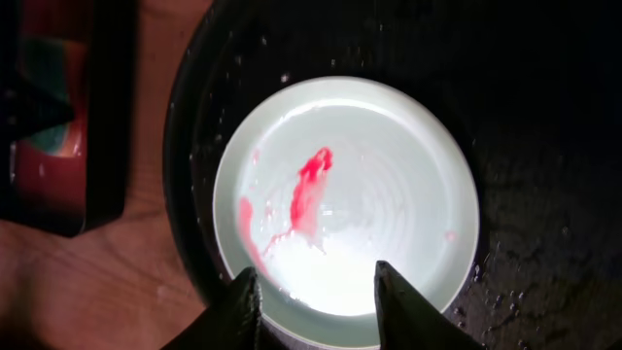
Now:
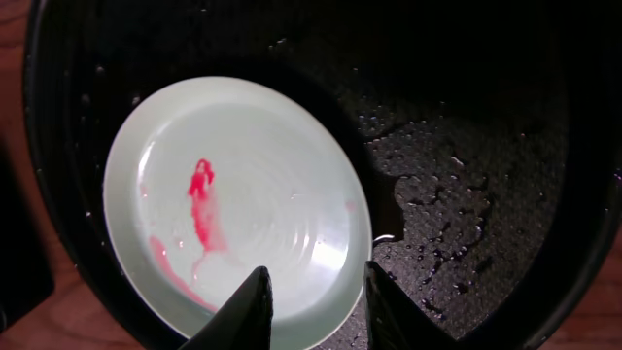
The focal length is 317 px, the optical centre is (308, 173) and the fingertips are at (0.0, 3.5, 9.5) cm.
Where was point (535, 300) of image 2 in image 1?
out of view
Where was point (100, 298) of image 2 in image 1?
[174, 235]
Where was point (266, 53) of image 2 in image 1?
[425, 83]
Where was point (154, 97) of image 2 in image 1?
[311, 82]
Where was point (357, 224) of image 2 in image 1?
[452, 255]
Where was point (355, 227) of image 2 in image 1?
[449, 256]
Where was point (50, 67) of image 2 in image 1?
[223, 25]
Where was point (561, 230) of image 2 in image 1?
out of view
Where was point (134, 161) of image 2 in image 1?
[261, 129]
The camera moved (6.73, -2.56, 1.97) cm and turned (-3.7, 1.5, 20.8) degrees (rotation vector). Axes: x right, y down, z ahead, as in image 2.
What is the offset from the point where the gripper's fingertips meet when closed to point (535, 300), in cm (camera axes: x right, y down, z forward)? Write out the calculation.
Match in image 1: out of view, so can't triangulate
Depth by eye ≈ 16.4 cm
Right of the camera ≈ 12.0 cm
Down from the camera ≈ 6.7 cm
From the fingertips = (right, down, depth) - fingertips = (12.0, 6.7, 16.4) - (0.0, 3.5, 9.5) = (12.0, 3.2, 6.9) cm
Is that point where the fingertips would close? no
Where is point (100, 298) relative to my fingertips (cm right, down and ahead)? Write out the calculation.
Match in image 1: (174, 235)
Lens distortion: small
With the camera's turn undone = (174, 235) rotated by (3.7, -1.5, -20.8) degrees = (194, 260)
Parallax in x = 194 - 100 = 94 px
Pixels from centre = 194 - 308 = -114 px
Depth = (focal length × move right - pixels from centre × move ahead) / parallax = (317 × 6.73 - (-114) × 1.97) / 94 = (2133.41 - (-224.58)) / 94 = 2357.99 / 94 = 25.1 cm
Right of the camera ≈ -16.7 cm
Down from the camera ≈ 10.1 cm
From the fingertips = (right, down, depth) - fingertips = (-16.7, 10.1, 25.1) - (0.0, 3.5, 9.5) = (-16.7, 6.6, 15.6) cm
Is that point where the fingertips would close? no
